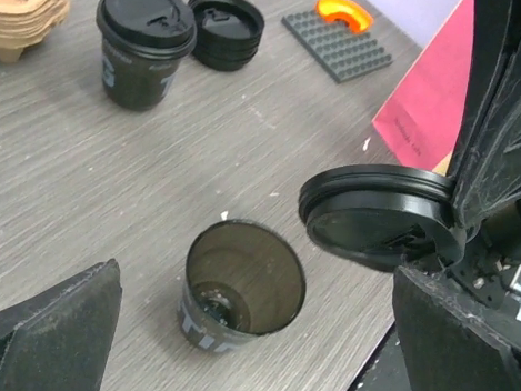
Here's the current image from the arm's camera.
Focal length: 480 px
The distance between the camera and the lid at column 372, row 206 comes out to 20.8 centimetres.
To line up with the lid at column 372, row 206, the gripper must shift right.
